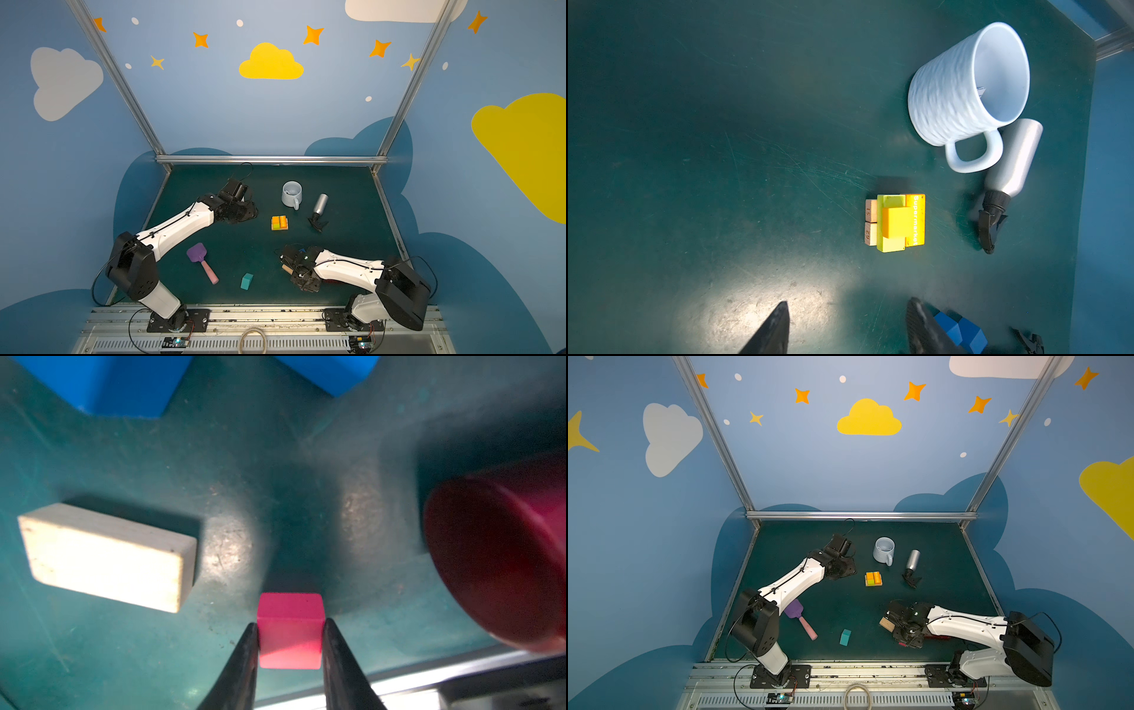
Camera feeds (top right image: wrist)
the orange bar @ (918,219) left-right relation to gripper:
Right
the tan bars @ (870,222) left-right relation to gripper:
Right
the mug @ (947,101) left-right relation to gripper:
Right
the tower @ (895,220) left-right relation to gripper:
Right
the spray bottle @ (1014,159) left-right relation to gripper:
Right
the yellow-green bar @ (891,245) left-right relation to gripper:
Right
